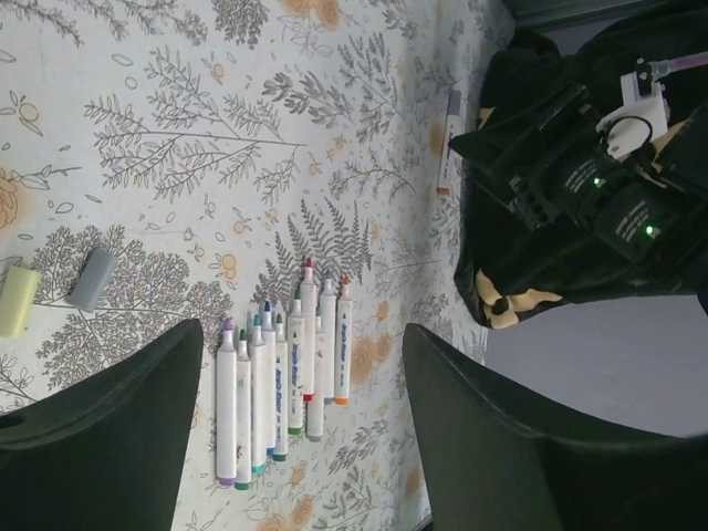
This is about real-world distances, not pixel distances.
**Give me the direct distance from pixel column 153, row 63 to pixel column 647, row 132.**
Just about 15.5 inches.

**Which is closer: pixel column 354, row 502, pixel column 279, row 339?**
Pretty sure it's pixel column 279, row 339.

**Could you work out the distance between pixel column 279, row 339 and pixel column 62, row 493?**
It's about 11.1 inches.

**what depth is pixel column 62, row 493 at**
Looks like 2.4 inches.

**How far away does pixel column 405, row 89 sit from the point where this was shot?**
About 18.7 inches.

